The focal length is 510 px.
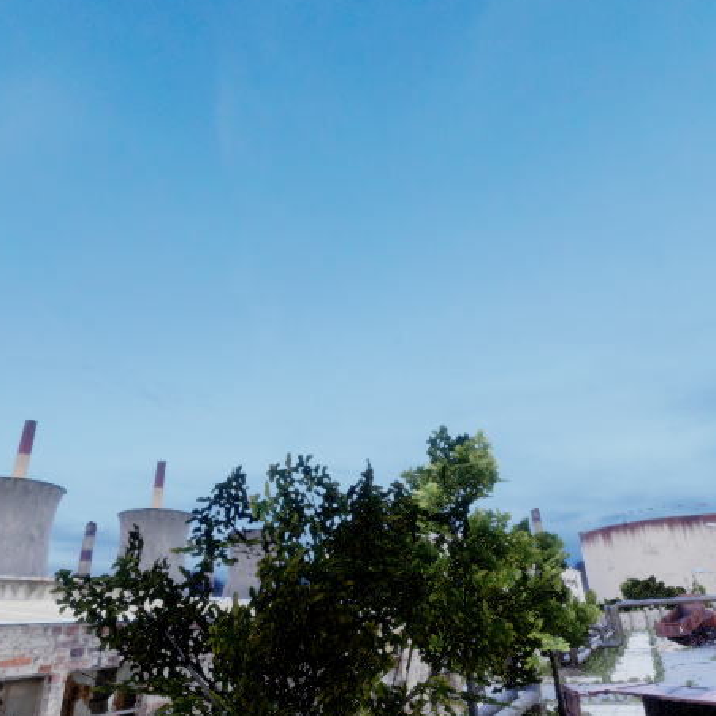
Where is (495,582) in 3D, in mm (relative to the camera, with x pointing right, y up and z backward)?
(3219, -5361, -11112)

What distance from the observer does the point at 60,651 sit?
8256 mm

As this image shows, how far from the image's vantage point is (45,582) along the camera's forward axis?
96.4ft

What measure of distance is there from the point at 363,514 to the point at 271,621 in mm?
2377

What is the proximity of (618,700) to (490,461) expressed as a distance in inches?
875

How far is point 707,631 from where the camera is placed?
5530cm

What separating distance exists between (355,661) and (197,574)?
3.39m

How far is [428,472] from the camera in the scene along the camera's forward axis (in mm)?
14421

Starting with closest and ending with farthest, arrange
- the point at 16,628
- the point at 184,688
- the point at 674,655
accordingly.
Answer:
the point at 184,688 → the point at 16,628 → the point at 674,655

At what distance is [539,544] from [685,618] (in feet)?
152

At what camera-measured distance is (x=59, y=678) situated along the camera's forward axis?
8101 millimetres

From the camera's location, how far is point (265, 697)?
4.48m

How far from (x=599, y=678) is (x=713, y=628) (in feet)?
113

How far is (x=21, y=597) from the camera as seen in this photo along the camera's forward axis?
1105 inches

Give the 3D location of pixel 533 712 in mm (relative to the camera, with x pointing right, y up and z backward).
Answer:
(8705, -17795, -22804)

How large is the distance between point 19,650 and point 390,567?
600cm

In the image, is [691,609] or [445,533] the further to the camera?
[691,609]

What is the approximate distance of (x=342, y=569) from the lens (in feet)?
20.7

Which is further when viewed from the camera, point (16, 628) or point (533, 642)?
point (533, 642)

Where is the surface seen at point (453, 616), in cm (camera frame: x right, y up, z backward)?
(124, -339, -609)

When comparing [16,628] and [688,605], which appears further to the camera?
[688,605]

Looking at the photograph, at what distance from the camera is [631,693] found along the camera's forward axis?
30.5 ft

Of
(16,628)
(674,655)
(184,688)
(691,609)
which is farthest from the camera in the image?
(691,609)
